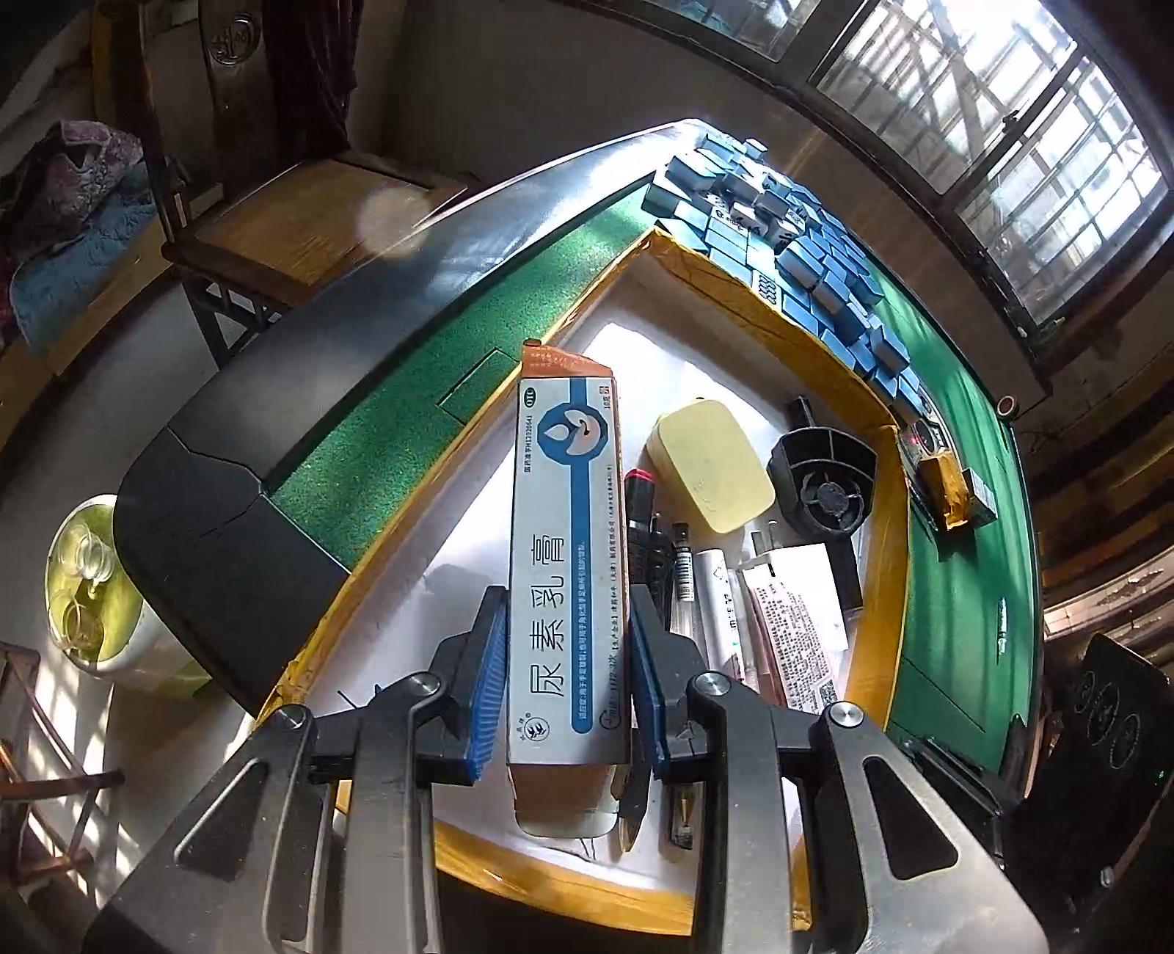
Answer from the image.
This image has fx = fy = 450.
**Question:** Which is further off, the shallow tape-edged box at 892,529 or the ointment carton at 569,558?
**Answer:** the shallow tape-edged box

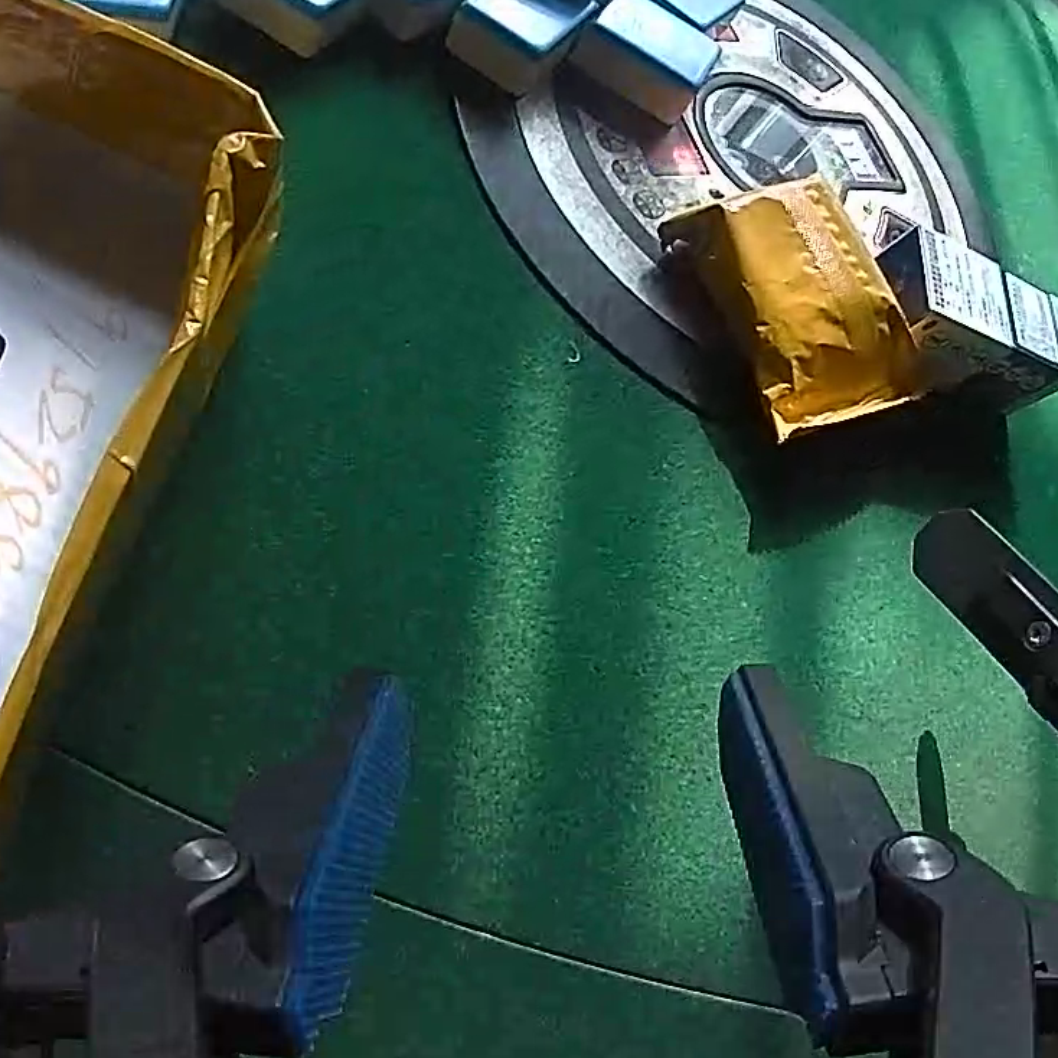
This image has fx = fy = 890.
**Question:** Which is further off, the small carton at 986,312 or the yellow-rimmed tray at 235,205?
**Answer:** the small carton

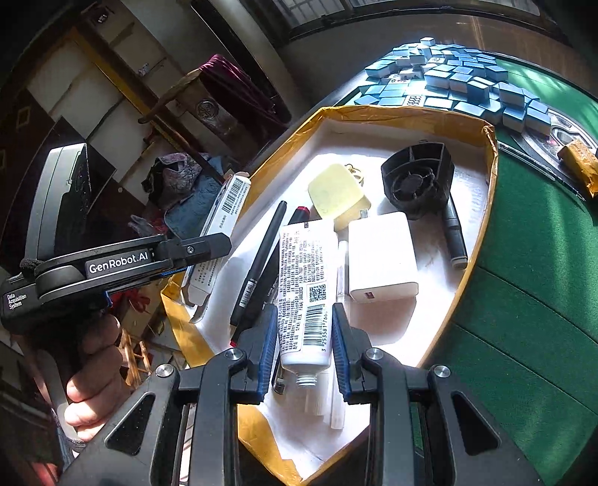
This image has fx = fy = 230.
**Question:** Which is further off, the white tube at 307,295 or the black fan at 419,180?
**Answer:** the black fan

